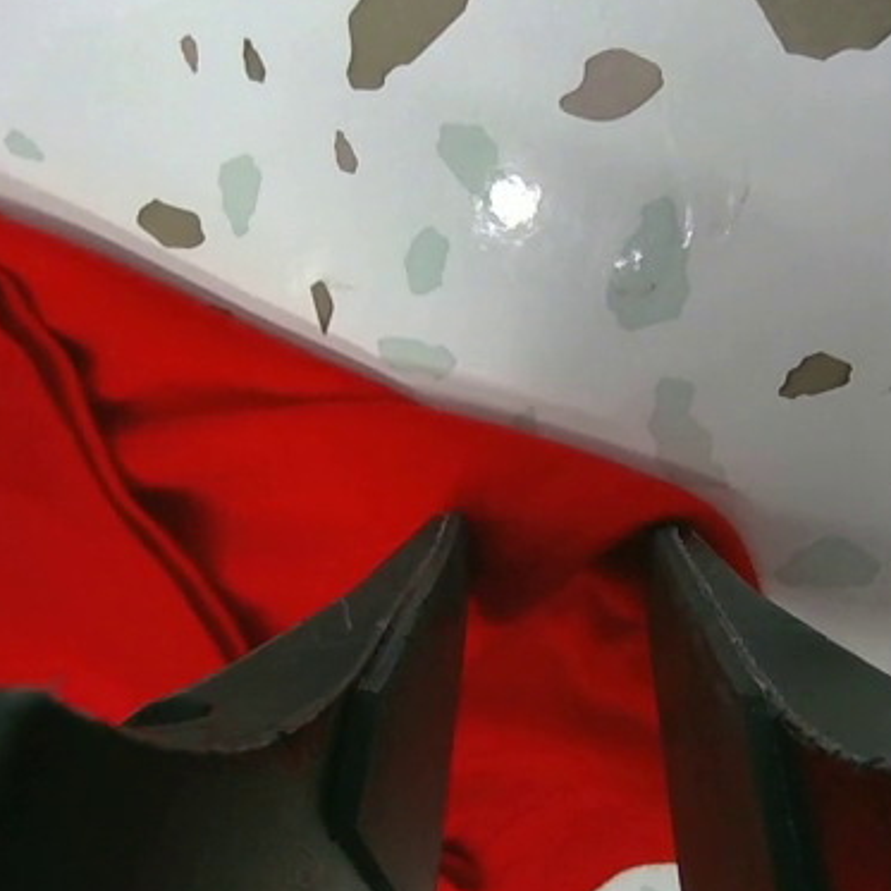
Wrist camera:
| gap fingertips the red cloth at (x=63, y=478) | 10 centimeters |
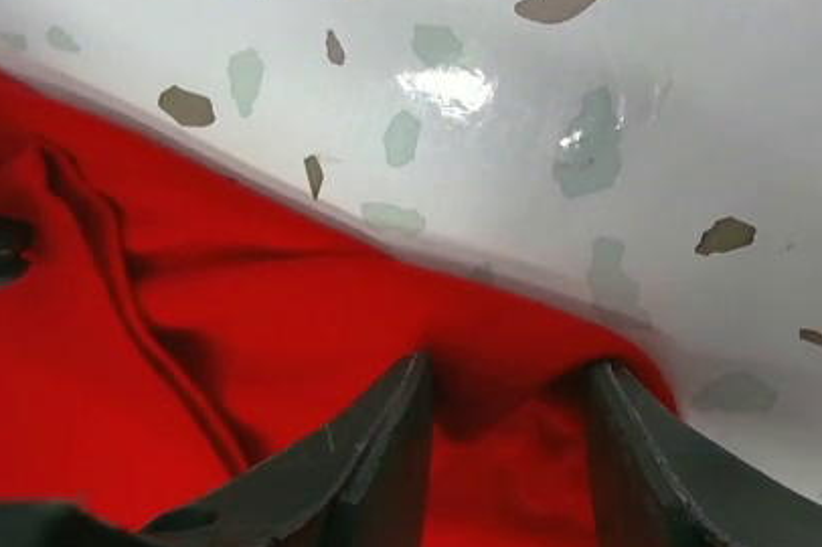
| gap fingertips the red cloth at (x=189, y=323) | 7 centimeters |
